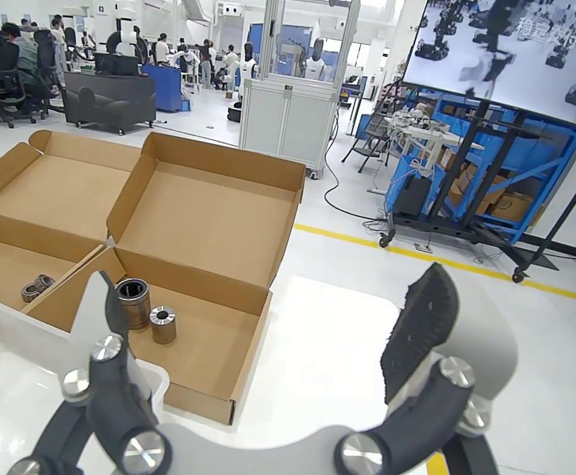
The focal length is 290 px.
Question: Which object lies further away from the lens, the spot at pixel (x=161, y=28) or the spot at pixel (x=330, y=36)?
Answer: The spot at pixel (x=161, y=28), by depth.

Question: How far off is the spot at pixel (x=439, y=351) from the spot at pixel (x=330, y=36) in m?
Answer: Approximately 3.4m.

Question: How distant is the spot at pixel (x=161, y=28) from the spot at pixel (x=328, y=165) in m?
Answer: 4.4m or so.

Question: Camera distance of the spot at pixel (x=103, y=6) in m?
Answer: Maybe 2.7m.

